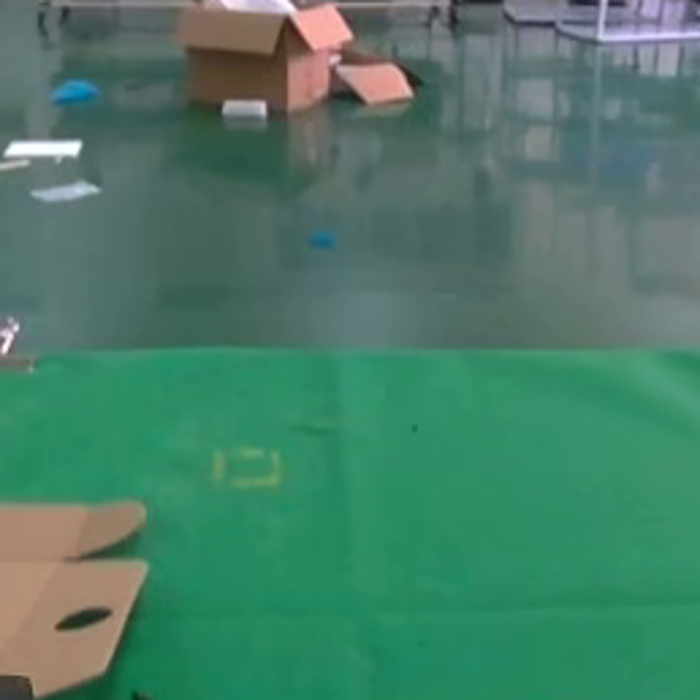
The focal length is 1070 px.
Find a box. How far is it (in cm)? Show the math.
Position in the image: (242, 55)
Opposite edges: (188, 59), (329, 59)
Size in the image = 329 - 188 = 141 px
Real size ≈ 57.8 cm
Distance from the camera = focal length · real size / size in the image = 1070 · 57.8 / 141 = 438.6 cm
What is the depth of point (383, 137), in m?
4.198
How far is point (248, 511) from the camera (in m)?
0.581
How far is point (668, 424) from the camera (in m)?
0.670
